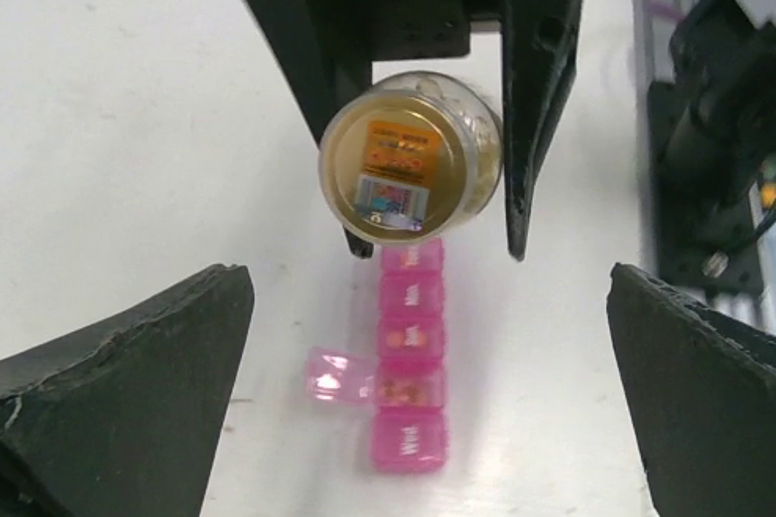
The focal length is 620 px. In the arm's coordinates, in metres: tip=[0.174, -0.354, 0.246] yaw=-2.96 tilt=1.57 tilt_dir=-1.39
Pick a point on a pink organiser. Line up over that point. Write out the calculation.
Pink organiser: pixel (409, 371)
Going straight down, the gripper lands at: (405, 510)
Error right in the image ≈ -0.001 m
Error up in the image ≈ 0.068 m
Image right, in the arm's axes = (cos(yaw), sin(yaw)) = (cos(-2.96), sin(-2.96)) = (-0.984, -0.181)
Image up, in the arm's axes = (-sin(yaw), cos(yaw)) = (0.181, -0.984)
Move = error right × image right + error up × image up = -0.001 × (-0.984, -0.181) + 0.068 × (0.181, -0.984) = (0.013, -0.067) m
New position = tip + move = (0.174, -0.354) + (0.013, -0.067) = (0.187, -0.421) m
Distance to move = √(0.013² + (-0.067)²) = 0.068 m
Already lined up (within 0.02 m)? 0.068 ≥ 0.02, so no
